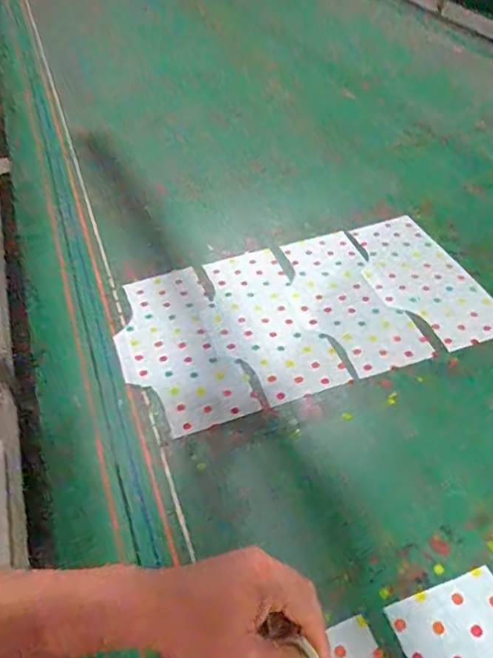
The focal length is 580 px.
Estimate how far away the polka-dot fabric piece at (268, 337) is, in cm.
77.6
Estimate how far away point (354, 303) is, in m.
0.803
